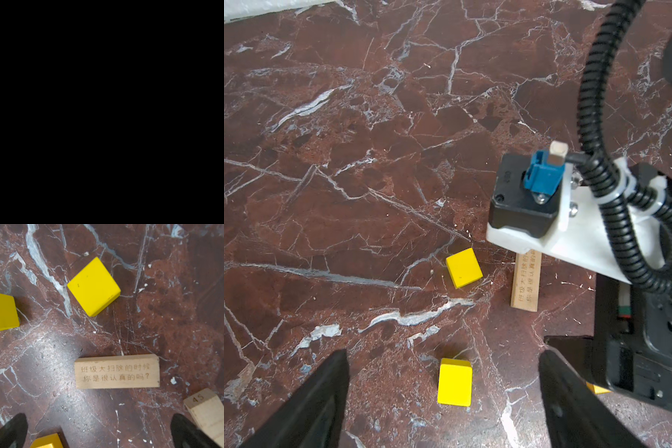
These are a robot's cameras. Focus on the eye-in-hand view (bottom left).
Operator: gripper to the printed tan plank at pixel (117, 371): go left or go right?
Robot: Right
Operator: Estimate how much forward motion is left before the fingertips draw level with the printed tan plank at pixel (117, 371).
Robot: 0.043 meters
